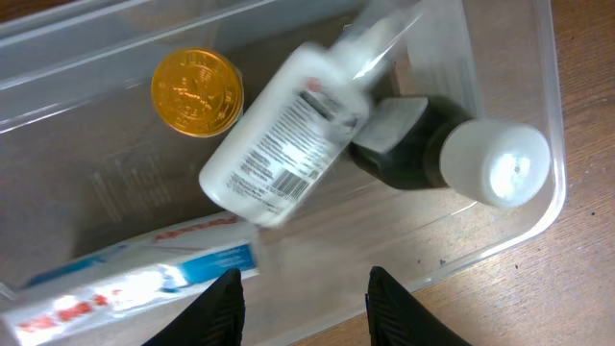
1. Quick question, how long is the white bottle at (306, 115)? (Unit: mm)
137 millimeters
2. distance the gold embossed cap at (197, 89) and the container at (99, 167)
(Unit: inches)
3.8 inches
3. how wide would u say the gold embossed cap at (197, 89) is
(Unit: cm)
4.0 centimeters
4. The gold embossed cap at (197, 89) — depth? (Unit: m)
0.140 meters
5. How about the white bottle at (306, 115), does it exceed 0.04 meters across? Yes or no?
Yes
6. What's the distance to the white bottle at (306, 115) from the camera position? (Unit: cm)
16.7 centimeters
